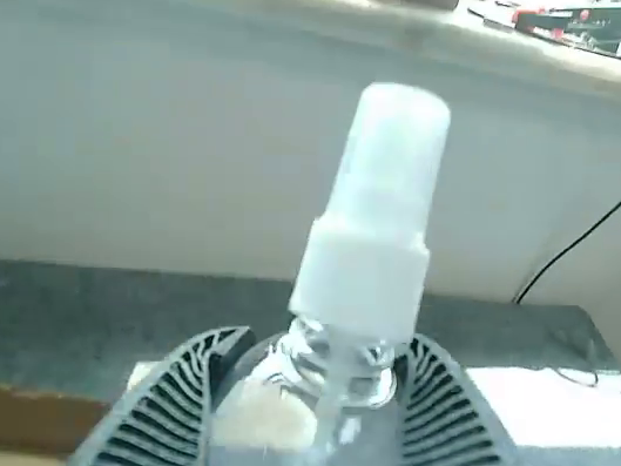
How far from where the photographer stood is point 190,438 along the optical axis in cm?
9.0

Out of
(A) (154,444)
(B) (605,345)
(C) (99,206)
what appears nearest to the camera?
(A) (154,444)

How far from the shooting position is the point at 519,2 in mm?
478

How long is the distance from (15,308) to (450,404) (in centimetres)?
41.4

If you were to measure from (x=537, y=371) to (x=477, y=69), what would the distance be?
28.6cm

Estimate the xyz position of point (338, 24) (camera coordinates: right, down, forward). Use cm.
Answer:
(2.1, -15.6, 39.4)

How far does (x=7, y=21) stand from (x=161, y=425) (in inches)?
14.85

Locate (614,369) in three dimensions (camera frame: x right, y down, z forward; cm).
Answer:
(31.1, 13.9, 53.2)

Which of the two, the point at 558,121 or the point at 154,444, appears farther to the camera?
the point at 558,121

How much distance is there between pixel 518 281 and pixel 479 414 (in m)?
0.534

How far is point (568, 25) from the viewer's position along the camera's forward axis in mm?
468

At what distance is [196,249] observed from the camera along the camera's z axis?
0.486m

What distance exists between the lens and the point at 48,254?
0.463 m

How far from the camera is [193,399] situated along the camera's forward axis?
0.319ft

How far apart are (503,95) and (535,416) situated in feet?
0.916

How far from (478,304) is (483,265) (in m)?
0.046

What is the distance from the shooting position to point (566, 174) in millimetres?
518

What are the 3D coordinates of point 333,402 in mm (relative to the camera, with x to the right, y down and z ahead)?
(4, 32, 100)

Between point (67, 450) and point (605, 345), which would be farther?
point (605, 345)

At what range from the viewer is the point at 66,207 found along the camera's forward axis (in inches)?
17.54

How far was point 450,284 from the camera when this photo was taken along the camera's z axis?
1.856 ft

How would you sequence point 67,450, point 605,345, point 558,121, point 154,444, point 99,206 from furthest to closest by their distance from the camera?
point 605,345, point 558,121, point 99,206, point 67,450, point 154,444

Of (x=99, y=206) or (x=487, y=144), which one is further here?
(x=487, y=144)
